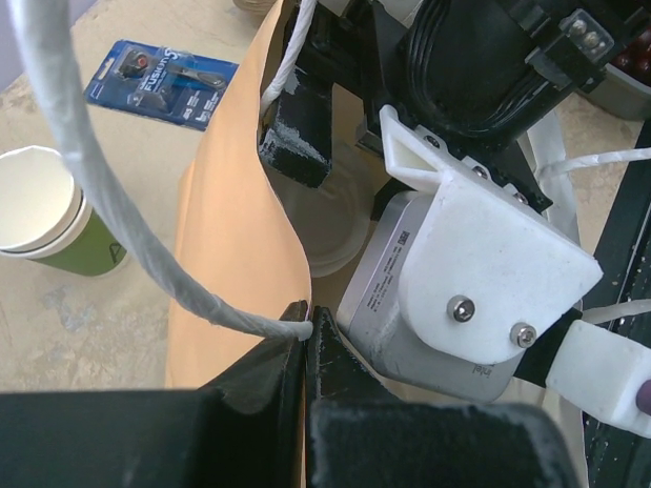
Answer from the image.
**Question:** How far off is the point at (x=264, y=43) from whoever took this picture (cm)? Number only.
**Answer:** 14.7

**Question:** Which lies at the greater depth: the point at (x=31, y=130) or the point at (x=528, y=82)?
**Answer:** point at (x=31, y=130)

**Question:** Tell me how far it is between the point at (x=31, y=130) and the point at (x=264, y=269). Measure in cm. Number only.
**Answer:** 50.7

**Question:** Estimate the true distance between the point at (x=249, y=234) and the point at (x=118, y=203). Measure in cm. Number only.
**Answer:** 8.6

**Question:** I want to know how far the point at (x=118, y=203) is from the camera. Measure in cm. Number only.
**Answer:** 6.3

